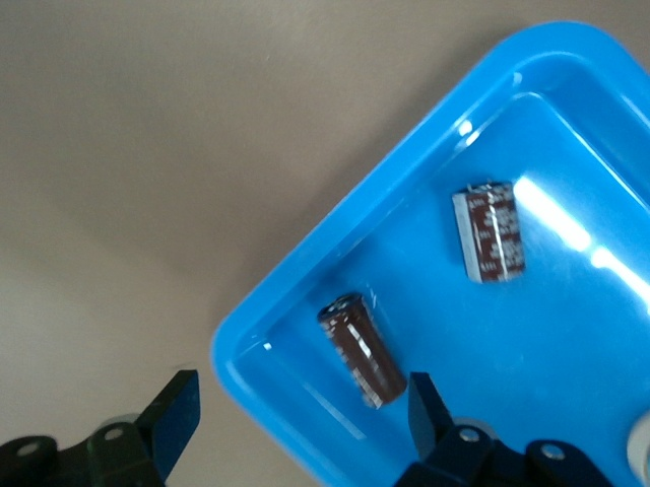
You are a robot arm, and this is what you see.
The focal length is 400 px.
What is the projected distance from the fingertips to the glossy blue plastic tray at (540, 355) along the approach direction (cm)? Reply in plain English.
Projected onto the approach axis, the distance from the fingertips to the glossy blue plastic tray at (540, 355) comes to 6.3 cm.
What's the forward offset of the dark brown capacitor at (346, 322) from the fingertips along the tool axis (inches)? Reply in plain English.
Looking down the gripper's axis, the fingertips are behind the dark brown capacitor at (346, 322) by 2.0 in.
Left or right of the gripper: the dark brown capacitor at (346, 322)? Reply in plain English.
From the hand's current position, the dark brown capacitor at (346, 322) is to the right.
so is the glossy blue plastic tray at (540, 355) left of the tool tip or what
no
